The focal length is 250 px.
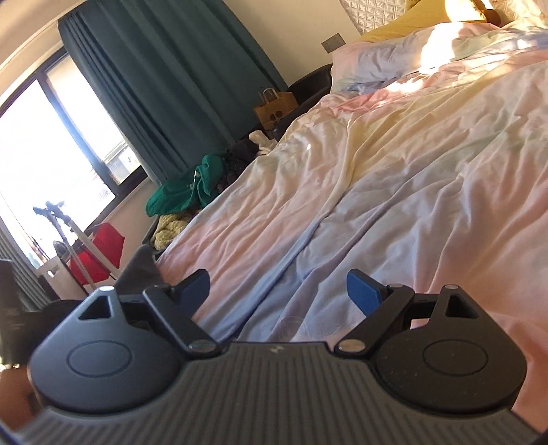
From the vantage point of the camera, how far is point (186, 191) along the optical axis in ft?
4.735

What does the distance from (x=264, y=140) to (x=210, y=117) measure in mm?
509

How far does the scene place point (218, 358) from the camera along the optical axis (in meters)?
0.052

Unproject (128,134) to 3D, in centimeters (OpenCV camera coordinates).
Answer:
(-95.4, -49.3, 137.1)

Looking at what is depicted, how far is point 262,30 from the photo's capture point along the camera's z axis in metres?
1.605

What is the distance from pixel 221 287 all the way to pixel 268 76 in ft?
6.341

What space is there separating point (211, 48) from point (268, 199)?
66.85 inches

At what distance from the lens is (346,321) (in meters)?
0.183

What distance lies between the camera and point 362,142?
1.518 feet

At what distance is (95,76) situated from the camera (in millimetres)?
1187

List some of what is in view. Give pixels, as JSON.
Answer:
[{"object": "black garment", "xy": [141, 270]}]

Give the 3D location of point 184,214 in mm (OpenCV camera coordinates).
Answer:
(-547, 14, 1408)

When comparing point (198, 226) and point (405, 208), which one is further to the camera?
point (198, 226)

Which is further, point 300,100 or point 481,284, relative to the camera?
point 300,100

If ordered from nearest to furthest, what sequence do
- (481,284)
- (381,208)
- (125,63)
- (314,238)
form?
(481,284) < (381,208) < (314,238) < (125,63)

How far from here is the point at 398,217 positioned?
0.242 m

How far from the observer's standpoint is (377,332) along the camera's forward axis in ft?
0.205

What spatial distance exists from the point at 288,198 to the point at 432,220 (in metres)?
0.305
